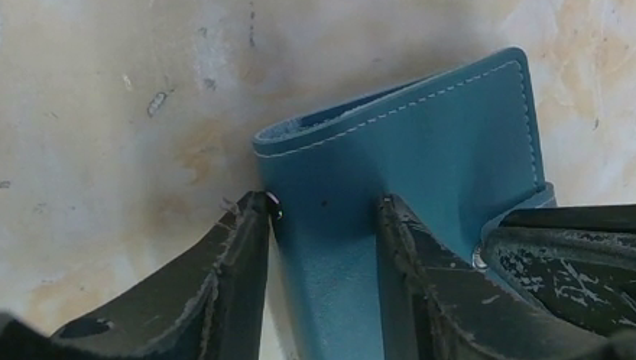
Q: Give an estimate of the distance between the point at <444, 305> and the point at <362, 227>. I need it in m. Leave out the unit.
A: 0.064
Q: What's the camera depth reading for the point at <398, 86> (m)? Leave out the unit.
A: 0.158
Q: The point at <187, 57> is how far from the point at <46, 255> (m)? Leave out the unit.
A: 0.052
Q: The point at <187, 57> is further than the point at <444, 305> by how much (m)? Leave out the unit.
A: 0.052
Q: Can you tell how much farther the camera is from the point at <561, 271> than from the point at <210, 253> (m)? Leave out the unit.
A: 0.030
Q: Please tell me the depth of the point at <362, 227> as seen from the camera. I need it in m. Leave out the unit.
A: 0.151
